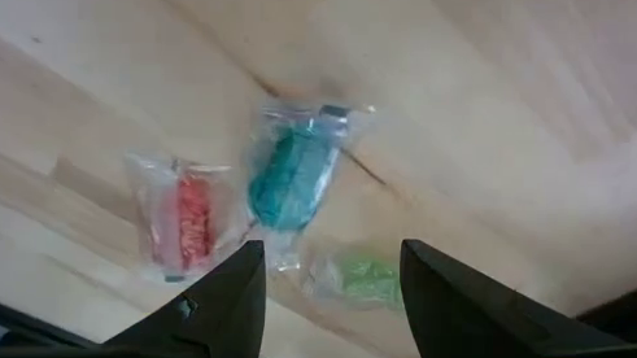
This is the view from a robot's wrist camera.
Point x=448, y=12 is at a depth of 118 mm.
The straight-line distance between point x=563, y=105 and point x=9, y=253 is 228 mm.
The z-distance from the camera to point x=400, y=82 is 130 mm.
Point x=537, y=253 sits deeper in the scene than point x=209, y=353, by 118 mm.
